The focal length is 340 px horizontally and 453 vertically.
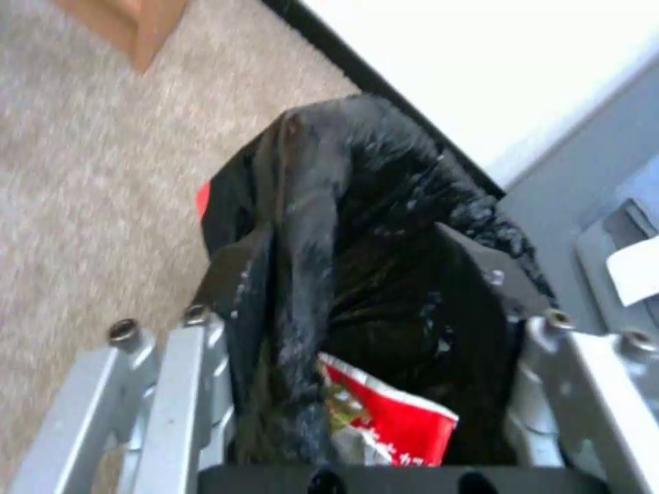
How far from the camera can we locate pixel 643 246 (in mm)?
561

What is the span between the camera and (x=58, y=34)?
0.412 meters

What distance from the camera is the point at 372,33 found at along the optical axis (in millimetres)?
722

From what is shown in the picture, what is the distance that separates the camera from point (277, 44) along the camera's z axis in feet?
2.212

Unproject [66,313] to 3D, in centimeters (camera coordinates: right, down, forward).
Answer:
(-24.4, 4.8, 31.1)

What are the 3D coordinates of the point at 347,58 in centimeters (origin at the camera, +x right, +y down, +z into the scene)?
(4.3, -31.5, 75.6)

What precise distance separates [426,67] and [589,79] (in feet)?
1.159

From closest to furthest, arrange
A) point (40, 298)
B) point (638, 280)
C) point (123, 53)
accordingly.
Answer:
1. point (40, 298)
2. point (123, 53)
3. point (638, 280)

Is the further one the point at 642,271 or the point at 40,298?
the point at 642,271

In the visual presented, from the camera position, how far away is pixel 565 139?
835mm

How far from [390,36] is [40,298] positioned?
2.249ft

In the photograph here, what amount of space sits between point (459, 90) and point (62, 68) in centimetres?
73.8

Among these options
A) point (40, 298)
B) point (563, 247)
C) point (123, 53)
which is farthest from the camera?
point (563, 247)

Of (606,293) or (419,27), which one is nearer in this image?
(606,293)

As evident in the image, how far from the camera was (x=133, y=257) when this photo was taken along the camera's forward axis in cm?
36.5

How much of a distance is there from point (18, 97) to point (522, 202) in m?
0.969

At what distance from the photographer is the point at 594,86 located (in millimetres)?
742

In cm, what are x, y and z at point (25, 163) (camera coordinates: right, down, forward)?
(-30.6, -6.2, 33.9)

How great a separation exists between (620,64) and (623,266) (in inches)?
14.12

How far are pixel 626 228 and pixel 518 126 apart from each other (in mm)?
305

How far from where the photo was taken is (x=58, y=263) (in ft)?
1.058

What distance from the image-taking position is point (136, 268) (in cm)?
36.2

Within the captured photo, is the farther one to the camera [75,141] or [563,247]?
[563,247]
